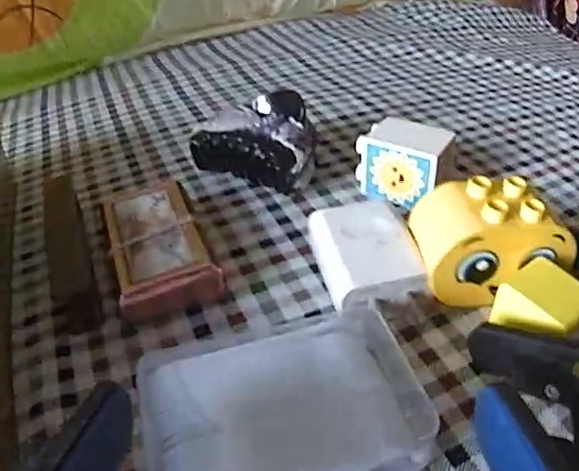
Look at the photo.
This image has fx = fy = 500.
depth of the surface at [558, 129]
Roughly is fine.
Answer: Roughly 31 cm from the viewpoint.
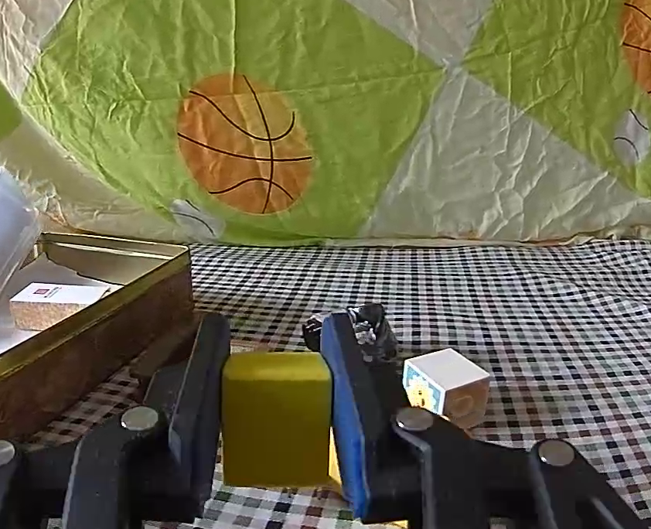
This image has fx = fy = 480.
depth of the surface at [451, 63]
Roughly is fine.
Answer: Roughly 48 cm from the viewpoint.
